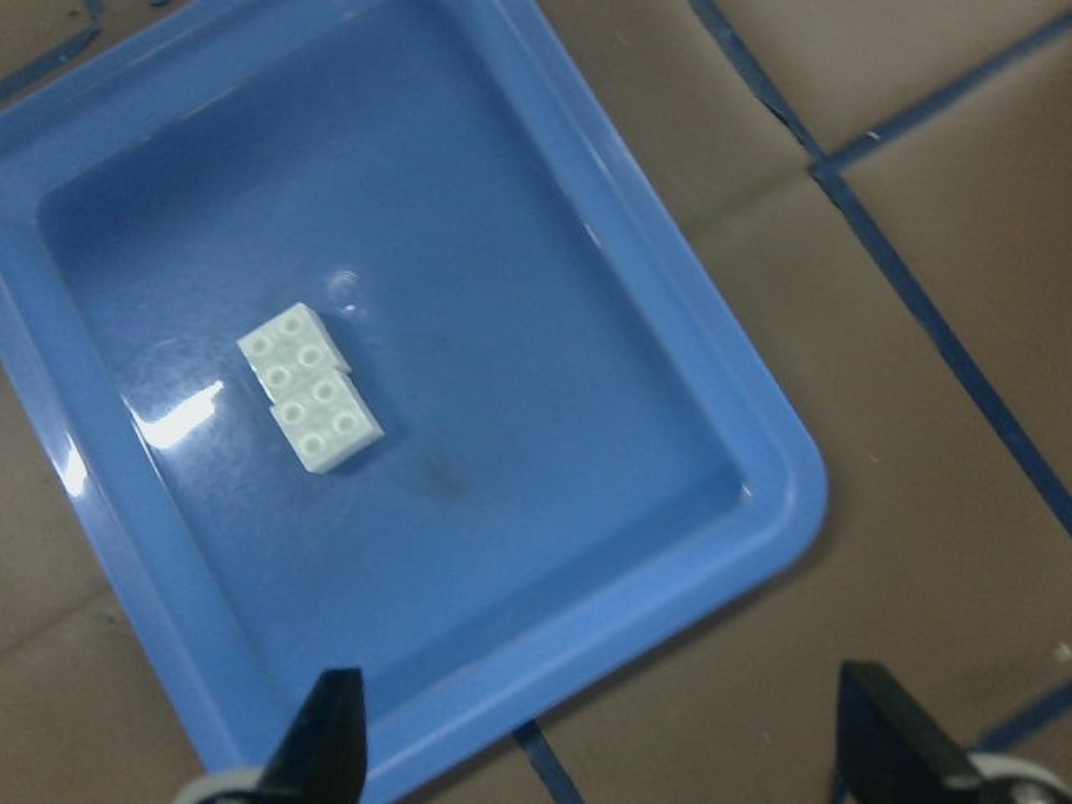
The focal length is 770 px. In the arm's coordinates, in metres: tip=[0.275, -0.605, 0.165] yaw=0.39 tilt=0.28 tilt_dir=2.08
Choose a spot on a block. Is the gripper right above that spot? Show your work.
Block: pixel (325, 419)
Spot straight below the gripper: (586, 616)
Offset right in the picture ~ -0.103 m
Offset up in the picture ~ 0.079 m
Picture right, in the arm's axes = (cos(yaw), sin(yaw)) = (cos(0.39), sin(0.39)) = (0.925, 0.380)
Picture up, in the arm's axes = (-sin(yaw), cos(yaw)) = (-0.380, 0.925)
Move = offset right * picture right + offset up * picture up = -0.103 * (0.925, 0.380) + 0.079 * (-0.380, 0.925) = (-0.125, 0.034) m
Target = tip + move = (0.275, -0.605) + (-0.125, 0.034) = (0.150, -0.571) m
Distance to move = sqrt((-0.125)**2 + 0.034**2) = 0.130 m
Lined up (within 0.02 m)? 0.130 >= 0.02, so no
